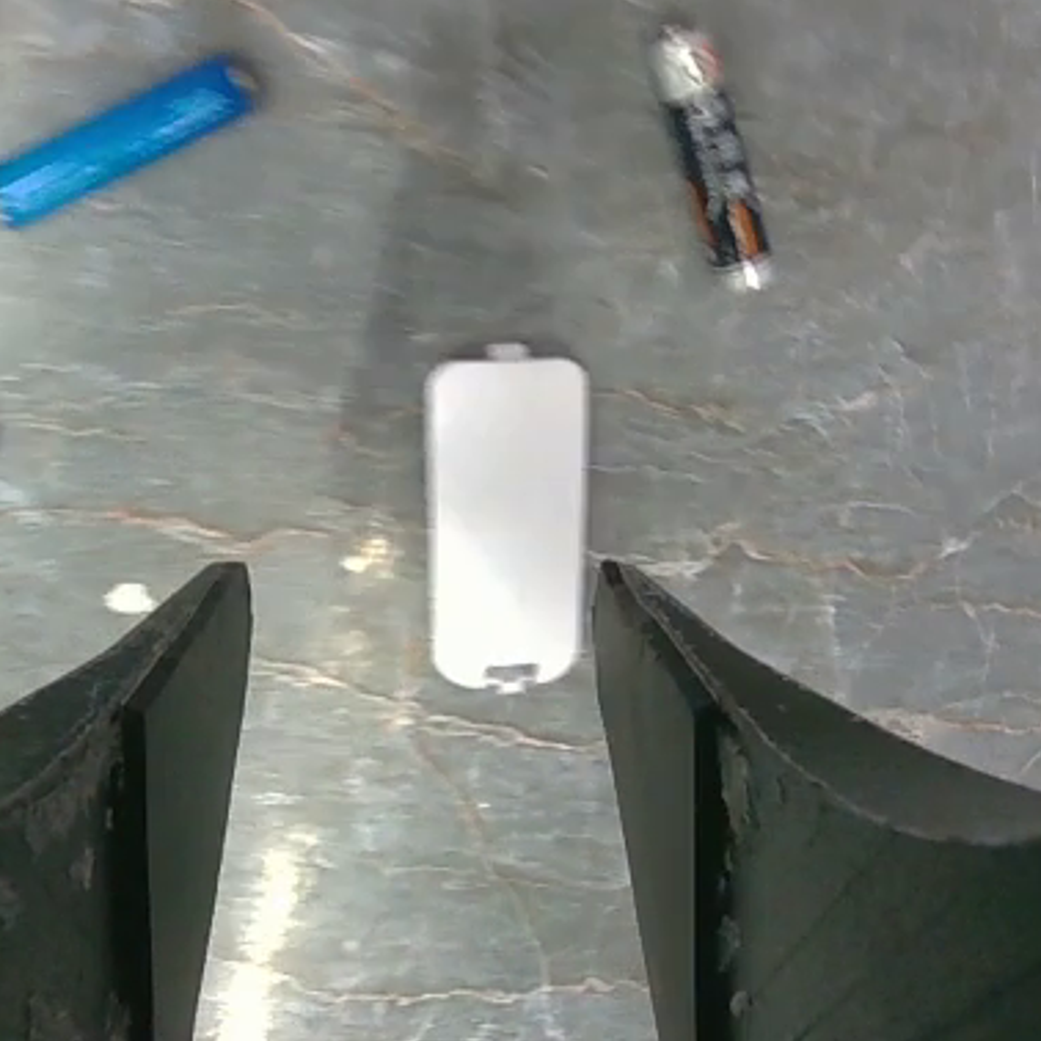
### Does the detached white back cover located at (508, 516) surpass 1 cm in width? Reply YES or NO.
YES

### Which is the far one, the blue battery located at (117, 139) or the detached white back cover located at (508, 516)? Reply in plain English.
Between the blue battery located at (117, 139) and the detached white back cover located at (508, 516), the more distant from the lens is the detached white back cover.

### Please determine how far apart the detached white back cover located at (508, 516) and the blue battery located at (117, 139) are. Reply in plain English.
Straight-line distance, the detached white back cover located at (508, 516) to the blue battery located at (117, 139): 9.2 cm.

